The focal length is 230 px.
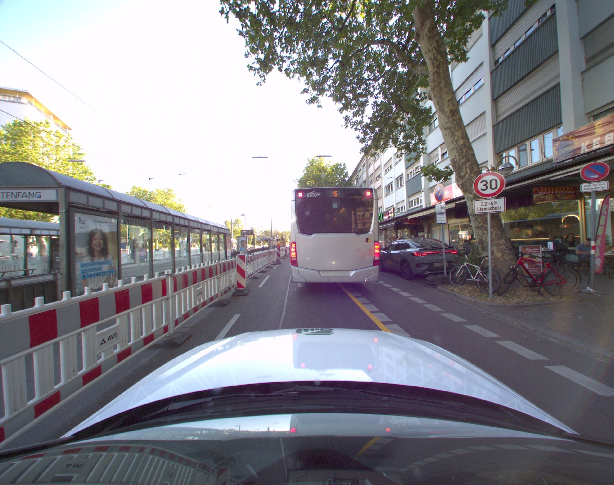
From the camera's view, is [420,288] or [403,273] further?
[403,273]

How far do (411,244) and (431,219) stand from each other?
38.8ft

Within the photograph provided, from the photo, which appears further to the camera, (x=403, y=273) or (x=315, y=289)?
(x=403, y=273)

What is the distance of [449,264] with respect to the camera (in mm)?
8277

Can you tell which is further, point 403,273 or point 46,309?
point 403,273

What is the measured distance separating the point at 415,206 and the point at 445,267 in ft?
49.7

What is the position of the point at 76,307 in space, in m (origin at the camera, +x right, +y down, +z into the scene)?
(-4.81, 1.36, 4.72)

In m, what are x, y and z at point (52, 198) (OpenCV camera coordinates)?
(-5.12, -0.83, 4.55)

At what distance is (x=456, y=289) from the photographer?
641 centimetres

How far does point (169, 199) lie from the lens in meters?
57.7

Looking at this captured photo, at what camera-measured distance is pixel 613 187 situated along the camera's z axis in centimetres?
764

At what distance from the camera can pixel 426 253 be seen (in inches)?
328

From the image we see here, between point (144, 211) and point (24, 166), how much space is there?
2.59 meters

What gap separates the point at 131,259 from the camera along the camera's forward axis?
2.92m

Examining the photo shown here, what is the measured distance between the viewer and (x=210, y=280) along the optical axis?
534 cm

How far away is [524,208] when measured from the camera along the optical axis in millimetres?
12664

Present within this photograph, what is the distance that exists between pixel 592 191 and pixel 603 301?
20.1 ft

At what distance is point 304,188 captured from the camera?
6.49 meters

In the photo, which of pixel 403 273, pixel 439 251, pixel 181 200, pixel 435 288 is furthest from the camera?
pixel 181 200

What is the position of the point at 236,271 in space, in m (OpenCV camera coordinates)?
(-2.40, 0.97, 7.34)

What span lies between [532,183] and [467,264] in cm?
565

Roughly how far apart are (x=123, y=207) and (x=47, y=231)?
1105 cm

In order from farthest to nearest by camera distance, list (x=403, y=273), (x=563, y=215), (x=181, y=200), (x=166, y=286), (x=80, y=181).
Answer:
1. (x=181, y=200)
2. (x=563, y=215)
3. (x=403, y=273)
4. (x=80, y=181)
5. (x=166, y=286)
